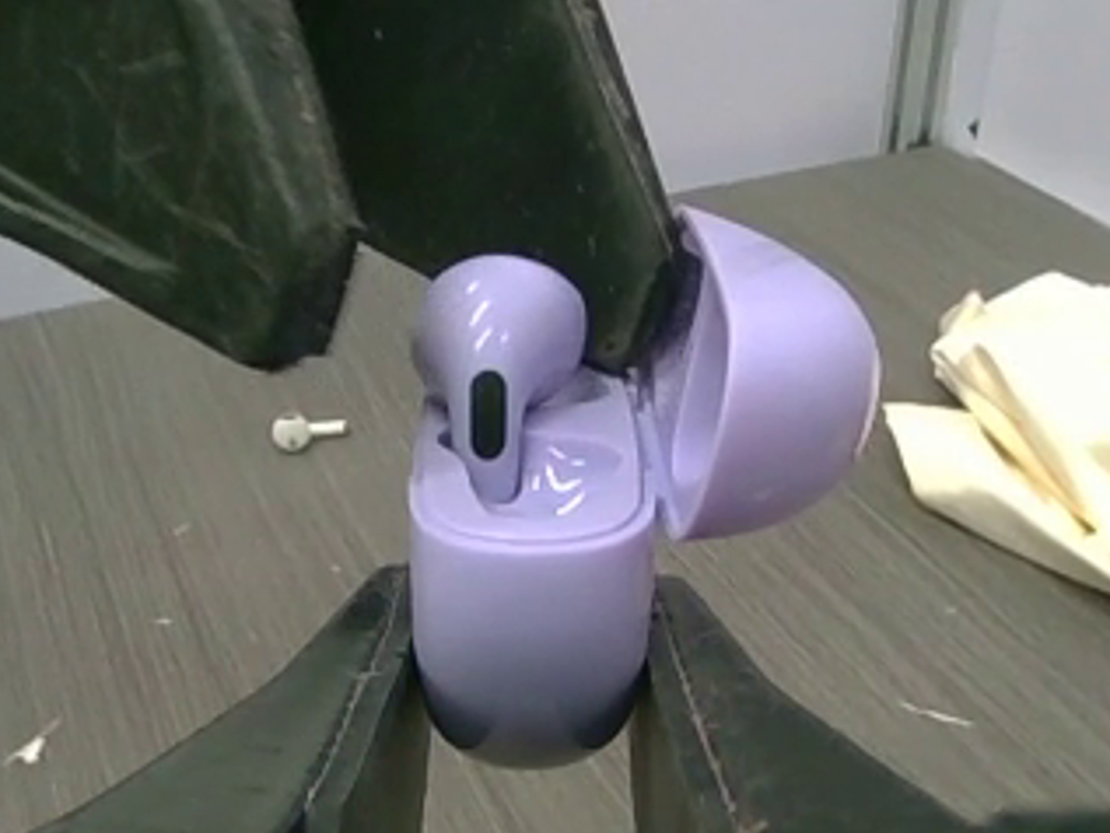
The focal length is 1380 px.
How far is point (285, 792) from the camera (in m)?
0.086
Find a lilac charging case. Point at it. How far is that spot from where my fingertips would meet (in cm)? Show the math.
Where the fingertips would meet: at (528, 600), depth ≈ 14.9 cm
Lilac charging case: at (751, 411), depth ≈ 10.5 cm
Ahead = object depth − fingertip depth = 10.5 − 14.9 = -4.4 cm
Right of the fingertips ≈ 1.8 cm
Down from the fingertips ≈ -2.0 cm
Total distance = √(ahead² + right² + down²) = √((-4.4)² + 1.8² + (-2.0)²) = 5.2 cm
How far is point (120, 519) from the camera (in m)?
0.544
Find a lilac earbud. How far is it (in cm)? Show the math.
Position in the image: (502, 334)
Edges: (451, 441), (534, 264)
Span in pixels = √((534 − 451)² + (441 − 264)²) = 195 px
True span ≈ 1.6 cm
Depth = focal length × true span / span in pixels = 1380 × 1.6 / 195 = 11.3 cm
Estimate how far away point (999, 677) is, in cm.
46.3
